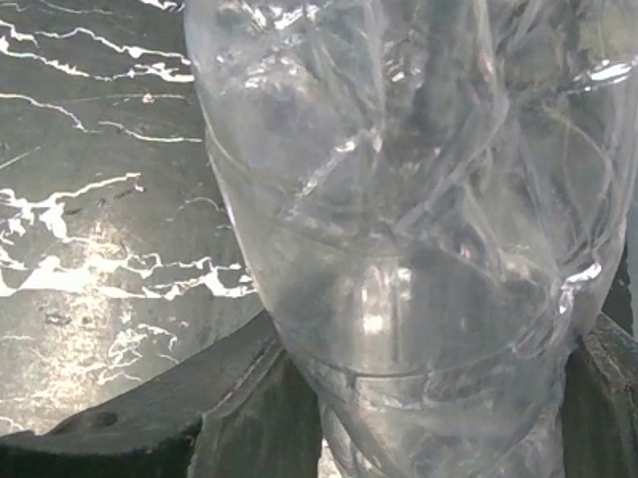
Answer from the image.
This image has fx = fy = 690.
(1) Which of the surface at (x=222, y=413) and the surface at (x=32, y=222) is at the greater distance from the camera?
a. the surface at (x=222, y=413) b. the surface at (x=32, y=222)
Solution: b
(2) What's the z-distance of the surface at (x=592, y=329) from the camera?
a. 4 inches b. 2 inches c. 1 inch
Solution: a
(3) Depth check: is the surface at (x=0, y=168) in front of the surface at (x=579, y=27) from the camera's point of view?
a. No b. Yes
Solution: a
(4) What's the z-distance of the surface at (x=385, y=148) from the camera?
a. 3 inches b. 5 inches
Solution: a
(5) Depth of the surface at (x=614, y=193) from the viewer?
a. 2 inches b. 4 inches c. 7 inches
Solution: b
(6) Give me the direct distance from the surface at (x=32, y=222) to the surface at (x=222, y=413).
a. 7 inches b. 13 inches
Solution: b
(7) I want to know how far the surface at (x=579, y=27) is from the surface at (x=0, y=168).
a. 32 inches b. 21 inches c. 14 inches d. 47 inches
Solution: c
